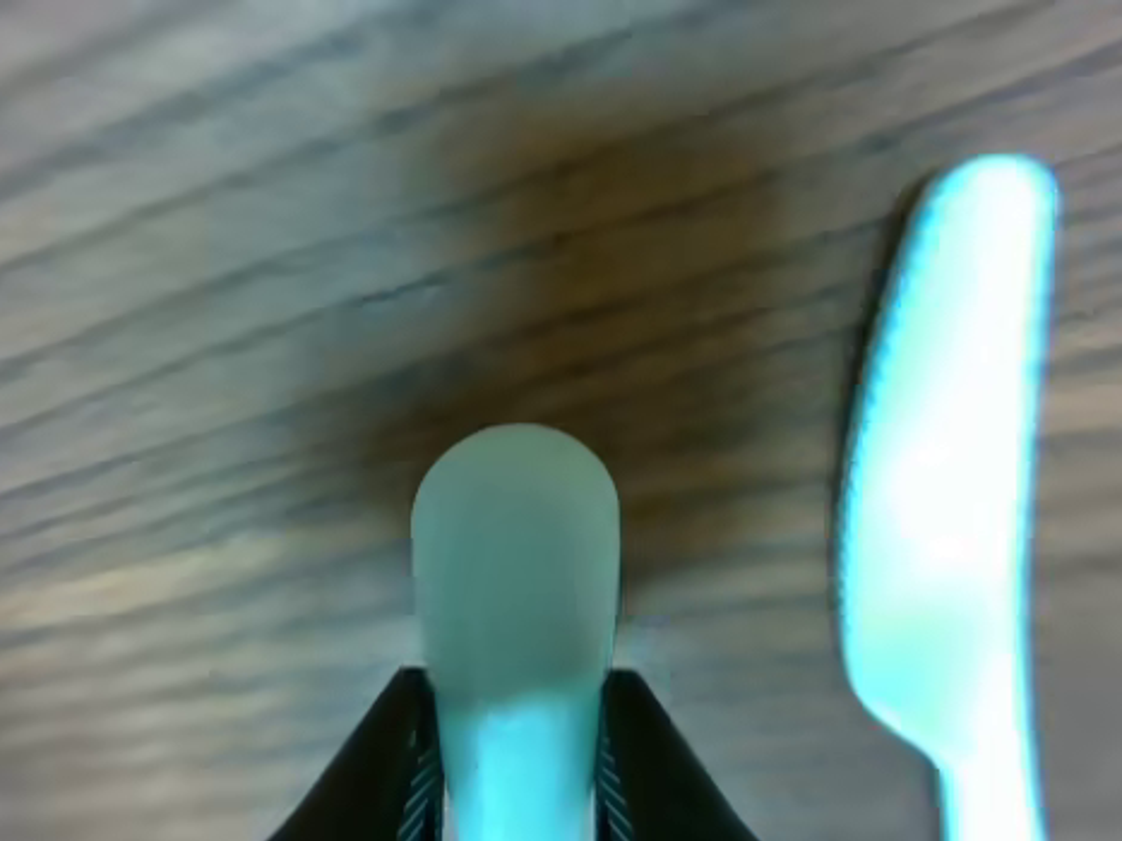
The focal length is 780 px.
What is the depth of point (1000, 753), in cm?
11.2
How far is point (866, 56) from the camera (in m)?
0.082
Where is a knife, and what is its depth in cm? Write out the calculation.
Pixel: (935, 513)
Edges: (840, 508), (1032, 511)
Size in pixels = √((1032 - 840)² + (511 - 508)²) = 192 px
True size ≈ 2.5 cm
Depth = focal length · true size / size in pixels = 780 · 2.5 / 192 = 10.2 cm
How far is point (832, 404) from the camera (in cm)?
9.6
